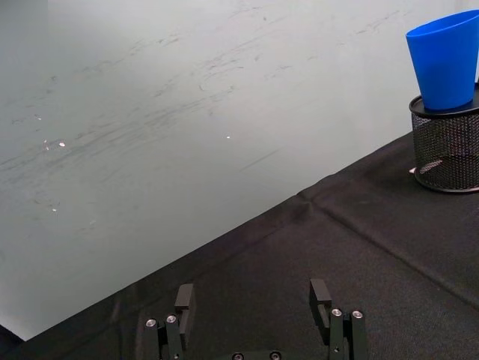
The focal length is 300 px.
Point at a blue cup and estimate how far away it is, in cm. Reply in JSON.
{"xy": [443, 45], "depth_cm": 27.0}
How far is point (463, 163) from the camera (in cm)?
30.5
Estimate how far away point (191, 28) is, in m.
0.604
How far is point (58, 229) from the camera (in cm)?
62.9
